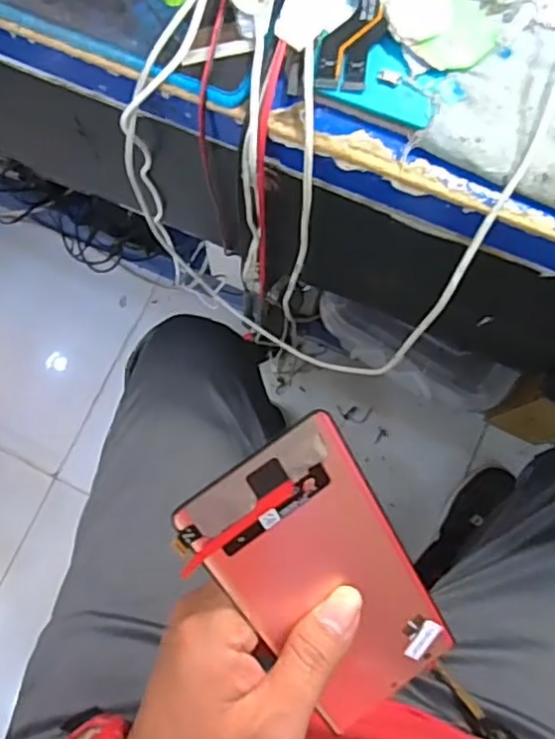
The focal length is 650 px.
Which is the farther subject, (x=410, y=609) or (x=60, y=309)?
(x=60, y=309)

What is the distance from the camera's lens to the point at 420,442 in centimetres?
108.3

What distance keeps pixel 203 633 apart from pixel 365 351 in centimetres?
54.2

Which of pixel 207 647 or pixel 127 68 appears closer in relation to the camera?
pixel 207 647

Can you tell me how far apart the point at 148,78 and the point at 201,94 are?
0.100 ft

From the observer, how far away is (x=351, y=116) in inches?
13.00

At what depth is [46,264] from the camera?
1.151 metres

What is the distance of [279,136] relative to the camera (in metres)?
0.335

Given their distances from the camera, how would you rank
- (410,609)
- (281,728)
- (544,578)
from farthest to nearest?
(544,578) → (410,609) → (281,728)

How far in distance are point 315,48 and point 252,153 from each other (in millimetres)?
59

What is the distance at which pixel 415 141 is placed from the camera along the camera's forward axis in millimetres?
323

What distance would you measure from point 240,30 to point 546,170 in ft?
0.555

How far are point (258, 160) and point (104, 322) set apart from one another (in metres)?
0.840

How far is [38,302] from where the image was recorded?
115.4 centimetres

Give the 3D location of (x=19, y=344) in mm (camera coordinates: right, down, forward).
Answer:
(-473, -46, 1157)

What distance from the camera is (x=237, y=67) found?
1.089 ft

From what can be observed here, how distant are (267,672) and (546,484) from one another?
17.69 inches

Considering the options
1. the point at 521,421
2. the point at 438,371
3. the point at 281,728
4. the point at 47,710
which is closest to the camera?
the point at 281,728

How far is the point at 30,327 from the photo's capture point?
3.791 ft

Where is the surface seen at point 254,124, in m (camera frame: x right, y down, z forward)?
(-0.012, -0.126, 0.330)

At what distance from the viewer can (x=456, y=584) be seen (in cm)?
56.1

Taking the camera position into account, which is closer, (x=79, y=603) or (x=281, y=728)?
(x=281, y=728)

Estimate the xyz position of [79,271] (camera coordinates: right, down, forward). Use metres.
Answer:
(-0.358, -0.177, 1.145)
